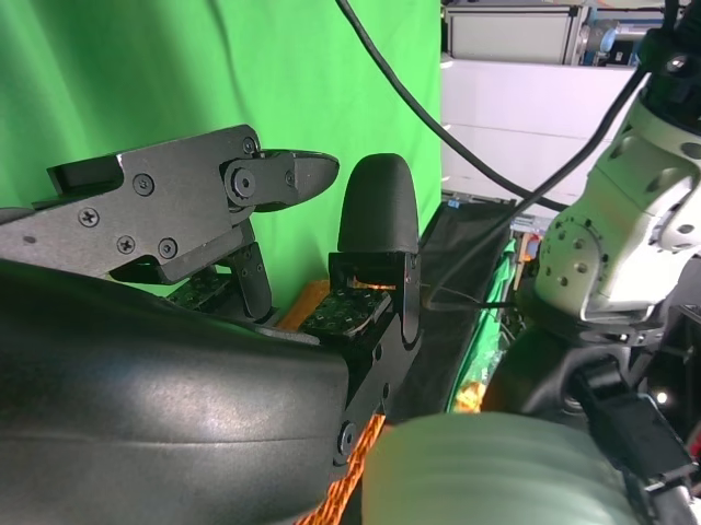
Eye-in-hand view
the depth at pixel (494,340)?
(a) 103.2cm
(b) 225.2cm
a
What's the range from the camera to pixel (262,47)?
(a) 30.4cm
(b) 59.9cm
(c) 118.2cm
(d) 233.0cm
a
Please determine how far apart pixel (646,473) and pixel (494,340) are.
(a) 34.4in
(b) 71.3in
a
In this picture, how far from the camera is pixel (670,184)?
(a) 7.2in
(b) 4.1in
a
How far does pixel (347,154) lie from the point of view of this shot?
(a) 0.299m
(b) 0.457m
b
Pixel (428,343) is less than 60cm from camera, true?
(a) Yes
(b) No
b
